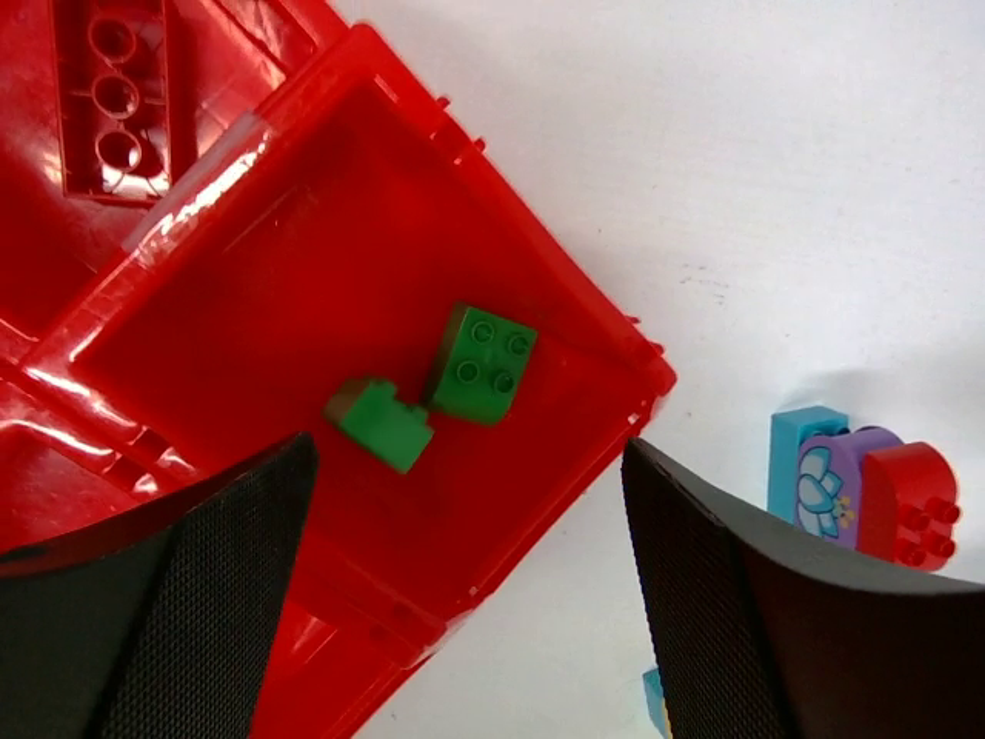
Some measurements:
Prompt: fingers to the red tray at (310,257) how far
In m, please. Just the number.
Response: 0.118

